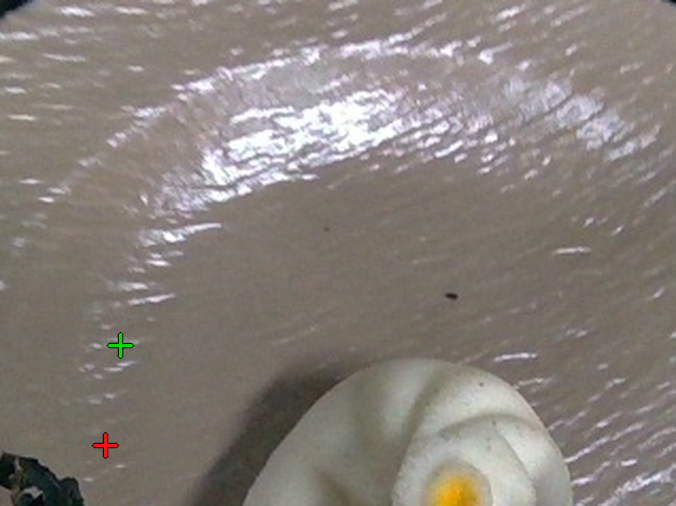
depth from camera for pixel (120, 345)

139 mm

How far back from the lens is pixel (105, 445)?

130 mm

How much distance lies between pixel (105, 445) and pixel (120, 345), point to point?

17 mm

